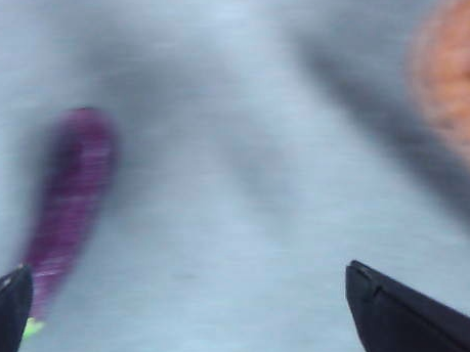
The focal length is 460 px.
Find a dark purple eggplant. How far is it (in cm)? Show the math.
Pixel: (68, 199)
Edge pixels: (40, 207), (92, 221)
Size in pixels = sqrt((92 - 40)^2 + (221 - 207)^2) = 54 px
Actual size: about 3.7 cm
Distance = focal length * actual size / size in pixels = 460 * 3.7 / 54 = 31.5 cm
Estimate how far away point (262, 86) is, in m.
0.345
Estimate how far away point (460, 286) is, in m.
0.309
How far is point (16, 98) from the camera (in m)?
0.351
